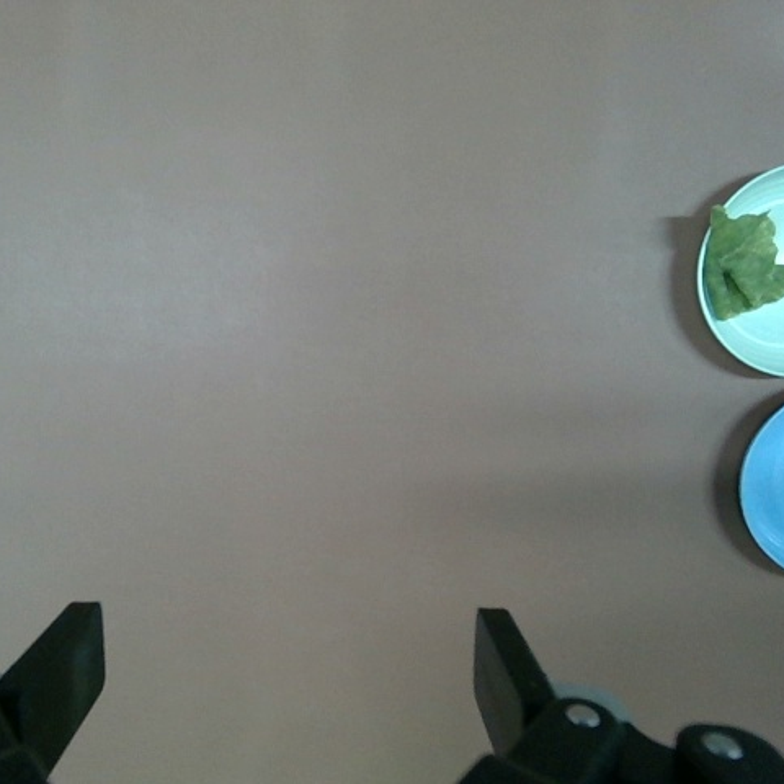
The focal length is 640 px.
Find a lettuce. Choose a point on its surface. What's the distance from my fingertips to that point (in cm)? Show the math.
Where the fingertips would meet: at (290, 638), depth ~ 16.4 cm
Lettuce: at (743, 278), depth ~ 58.3 cm
Forward = object depth - fingertip depth = 58.3 - 16.4 = 41.9 cm
Right of the fingertips ~ 39.5 cm
Down from the fingertips ~ -17.4 cm
Straight-line distance = sqrt(forward**2 + right**2 + down**2) = sqrt(41.9**2 + 39.5**2 + (-17.4)**2) = 60.2 cm
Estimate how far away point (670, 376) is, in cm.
62.6
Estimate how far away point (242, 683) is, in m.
0.676
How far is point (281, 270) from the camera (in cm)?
62.8
